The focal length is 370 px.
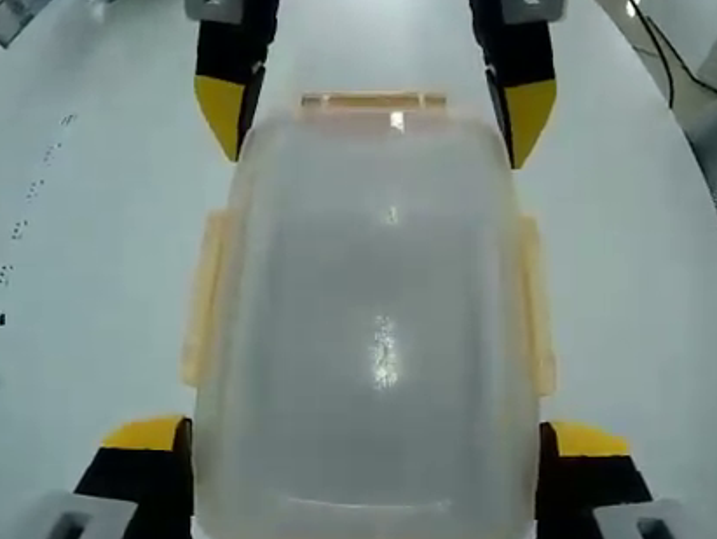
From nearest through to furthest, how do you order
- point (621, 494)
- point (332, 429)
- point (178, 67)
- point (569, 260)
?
point (621, 494), point (332, 429), point (569, 260), point (178, 67)

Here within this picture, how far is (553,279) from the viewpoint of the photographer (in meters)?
0.186

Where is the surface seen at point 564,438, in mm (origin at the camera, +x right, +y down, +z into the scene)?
(57, 48, 84)

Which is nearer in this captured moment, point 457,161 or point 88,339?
point 457,161

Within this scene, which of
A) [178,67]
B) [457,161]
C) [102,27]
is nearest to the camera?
[457,161]

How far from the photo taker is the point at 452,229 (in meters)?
0.145

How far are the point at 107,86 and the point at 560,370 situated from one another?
46.0cm

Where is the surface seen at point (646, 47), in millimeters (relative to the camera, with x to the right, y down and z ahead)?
(1734, -1319, 1402)

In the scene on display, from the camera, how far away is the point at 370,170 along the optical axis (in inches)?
6.09

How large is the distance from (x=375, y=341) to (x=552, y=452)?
7.4 cm

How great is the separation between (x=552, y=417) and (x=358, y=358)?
11.1cm

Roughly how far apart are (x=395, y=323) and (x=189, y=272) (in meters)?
0.131

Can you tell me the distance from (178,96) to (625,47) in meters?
0.457

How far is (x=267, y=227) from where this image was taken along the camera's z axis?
150mm

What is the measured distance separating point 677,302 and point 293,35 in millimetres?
370

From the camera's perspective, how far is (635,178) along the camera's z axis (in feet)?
0.680

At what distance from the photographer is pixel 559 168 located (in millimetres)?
212

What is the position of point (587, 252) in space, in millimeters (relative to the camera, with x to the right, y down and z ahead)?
(136, -9, 190)

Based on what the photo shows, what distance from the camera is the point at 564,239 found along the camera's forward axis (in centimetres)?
19.4

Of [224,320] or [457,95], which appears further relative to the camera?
[457,95]

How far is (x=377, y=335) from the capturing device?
134 millimetres

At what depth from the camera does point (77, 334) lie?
0.627ft

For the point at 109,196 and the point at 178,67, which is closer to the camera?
the point at 109,196
